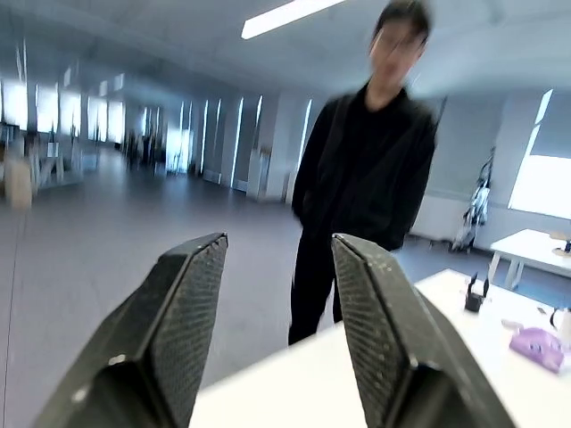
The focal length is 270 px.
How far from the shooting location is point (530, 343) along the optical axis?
0.743m

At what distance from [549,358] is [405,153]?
703mm

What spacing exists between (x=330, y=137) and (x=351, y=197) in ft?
0.797

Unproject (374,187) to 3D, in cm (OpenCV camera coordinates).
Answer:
(32.3, -14.6, 97.6)

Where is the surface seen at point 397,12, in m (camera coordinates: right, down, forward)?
(0.358, -0.683, 0.859)

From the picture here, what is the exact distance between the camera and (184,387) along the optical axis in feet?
0.215

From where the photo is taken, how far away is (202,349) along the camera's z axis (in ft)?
0.259

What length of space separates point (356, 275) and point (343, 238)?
0.66 inches

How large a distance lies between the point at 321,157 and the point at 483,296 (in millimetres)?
780

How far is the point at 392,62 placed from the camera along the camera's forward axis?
901 mm

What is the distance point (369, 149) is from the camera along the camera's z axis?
0.975m

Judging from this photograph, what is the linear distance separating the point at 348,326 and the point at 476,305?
1131 mm

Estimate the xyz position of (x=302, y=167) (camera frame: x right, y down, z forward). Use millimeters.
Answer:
(71, -255, 1131)

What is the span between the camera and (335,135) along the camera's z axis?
1.017m

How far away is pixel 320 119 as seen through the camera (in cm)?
108.0

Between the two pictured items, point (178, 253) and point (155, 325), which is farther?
point (178, 253)

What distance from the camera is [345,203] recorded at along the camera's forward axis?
1.018m

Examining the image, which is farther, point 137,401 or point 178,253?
point 178,253

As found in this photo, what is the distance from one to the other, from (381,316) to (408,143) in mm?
1012

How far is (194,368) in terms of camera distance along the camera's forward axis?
7.2 cm
